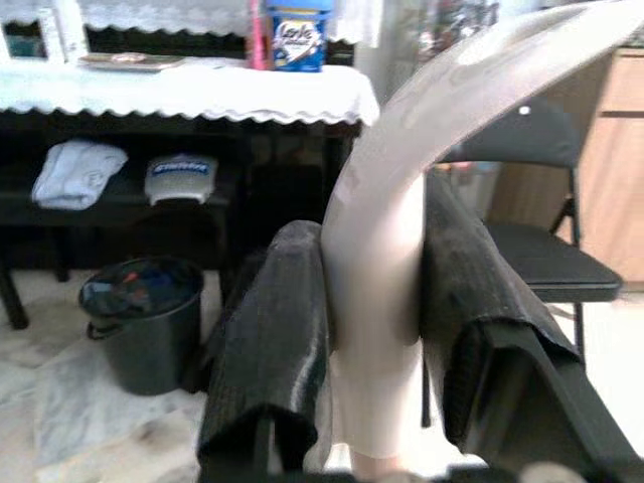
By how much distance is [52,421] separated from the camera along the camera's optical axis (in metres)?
0.88

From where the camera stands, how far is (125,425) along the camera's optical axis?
0.88 m

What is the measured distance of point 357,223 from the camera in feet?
0.22

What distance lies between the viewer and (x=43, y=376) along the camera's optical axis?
0.97 m

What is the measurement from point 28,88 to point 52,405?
70.5cm

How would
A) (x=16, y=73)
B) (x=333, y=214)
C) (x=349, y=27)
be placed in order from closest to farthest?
(x=333, y=214) < (x=16, y=73) < (x=349, y=27)

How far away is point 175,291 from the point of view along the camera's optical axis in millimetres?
928

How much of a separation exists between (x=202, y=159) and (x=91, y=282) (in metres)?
0.39

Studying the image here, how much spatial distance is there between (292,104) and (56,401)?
86.3cm

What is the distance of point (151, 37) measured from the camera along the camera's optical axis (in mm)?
1147

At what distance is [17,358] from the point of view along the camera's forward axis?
1.02 metres

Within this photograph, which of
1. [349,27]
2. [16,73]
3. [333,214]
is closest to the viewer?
[333,214]

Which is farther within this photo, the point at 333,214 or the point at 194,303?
the point at 194,303

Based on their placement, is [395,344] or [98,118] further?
[98,118]

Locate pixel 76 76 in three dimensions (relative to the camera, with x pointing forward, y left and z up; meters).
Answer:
(0.889, 0.537, 0.345)

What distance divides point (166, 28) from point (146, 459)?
1073 millimetres

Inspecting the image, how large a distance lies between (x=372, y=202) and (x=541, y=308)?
0.119 feet

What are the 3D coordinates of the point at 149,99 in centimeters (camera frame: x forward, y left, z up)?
(91.5, 39.0, 30.6)

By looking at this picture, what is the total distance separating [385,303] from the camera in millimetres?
75

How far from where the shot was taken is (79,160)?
0.95 meters

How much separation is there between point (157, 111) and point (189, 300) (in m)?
0.43

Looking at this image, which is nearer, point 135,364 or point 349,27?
point 135,364

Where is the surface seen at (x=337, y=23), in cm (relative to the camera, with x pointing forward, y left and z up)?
(116.0, -4.3, 60.3)
